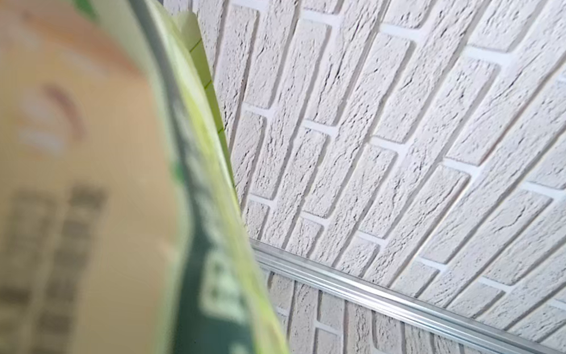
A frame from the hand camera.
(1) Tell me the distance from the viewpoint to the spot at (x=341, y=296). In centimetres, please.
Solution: Approximately 80.2 centimetres.
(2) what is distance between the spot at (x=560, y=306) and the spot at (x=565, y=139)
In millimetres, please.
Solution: Approximately 296 millimetres.
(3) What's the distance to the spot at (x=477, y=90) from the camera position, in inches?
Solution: Approximately 21.9 inches.
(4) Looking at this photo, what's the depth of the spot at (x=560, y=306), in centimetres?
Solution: Approximately 75.8 centimetres.
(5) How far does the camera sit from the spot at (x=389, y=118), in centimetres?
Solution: Approximately 58.5 centimetres.
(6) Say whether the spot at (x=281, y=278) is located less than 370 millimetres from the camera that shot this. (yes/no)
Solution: No.
